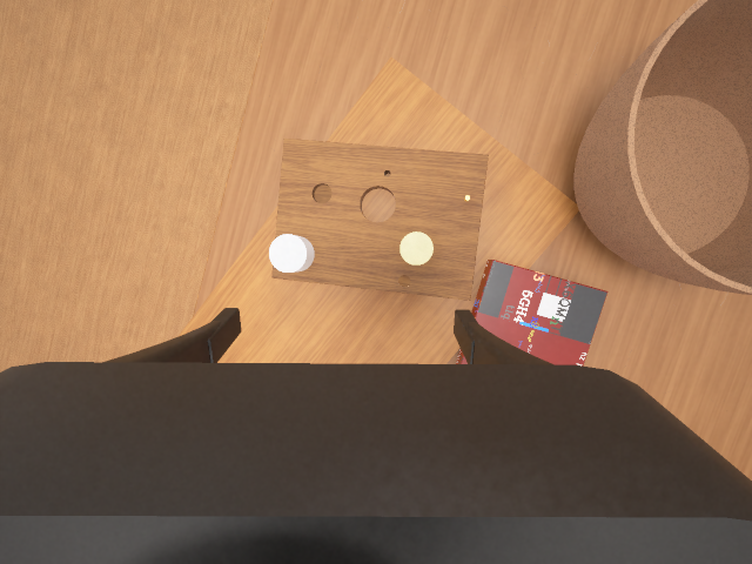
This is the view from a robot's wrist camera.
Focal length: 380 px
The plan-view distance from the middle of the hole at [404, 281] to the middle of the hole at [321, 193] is 4.6 in.
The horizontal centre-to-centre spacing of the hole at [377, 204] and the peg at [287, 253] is 3.7 in.
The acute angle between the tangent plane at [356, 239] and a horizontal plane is 0 degrees.
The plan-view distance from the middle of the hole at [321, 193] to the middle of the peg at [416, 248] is 4.2 in.
